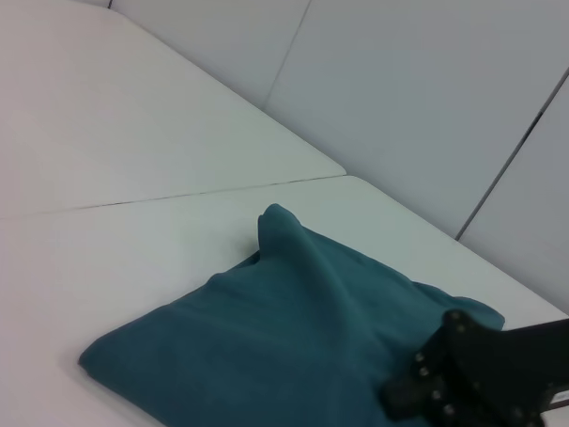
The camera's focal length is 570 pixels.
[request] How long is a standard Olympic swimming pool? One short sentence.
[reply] An Olympic swimming pool is 50 metres long.
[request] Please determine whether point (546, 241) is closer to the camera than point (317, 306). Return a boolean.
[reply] false
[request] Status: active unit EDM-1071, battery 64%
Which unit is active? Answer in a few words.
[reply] Unit EDM-1071
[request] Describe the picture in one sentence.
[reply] A crumpled dark teal cloth lies on a pale surface beside a light grey panelled wall, with a blurry black gripper at the lower right.
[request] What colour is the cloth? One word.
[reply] Teal
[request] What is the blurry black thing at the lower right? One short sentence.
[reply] It looks like part of the robot's gripper.
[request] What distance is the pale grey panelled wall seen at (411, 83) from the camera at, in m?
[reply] 0.832
